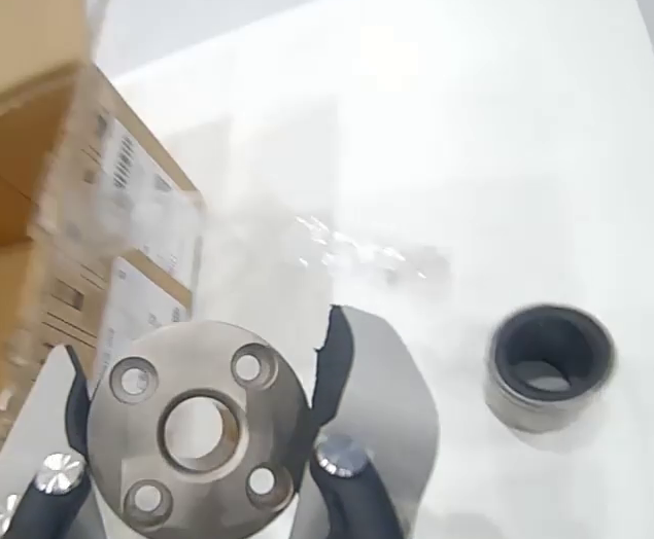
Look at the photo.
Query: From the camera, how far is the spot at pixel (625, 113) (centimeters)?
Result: approximately 37.2 centimeters
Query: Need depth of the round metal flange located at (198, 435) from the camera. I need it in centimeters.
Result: approximately 34.7 centimeters
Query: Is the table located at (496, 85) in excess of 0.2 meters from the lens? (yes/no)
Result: yes
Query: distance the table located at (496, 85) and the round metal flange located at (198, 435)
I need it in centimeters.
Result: approximately 34.1 centimeters
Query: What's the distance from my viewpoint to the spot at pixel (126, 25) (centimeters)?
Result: approximately 192.3 centimeters
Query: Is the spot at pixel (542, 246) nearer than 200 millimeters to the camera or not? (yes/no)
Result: no
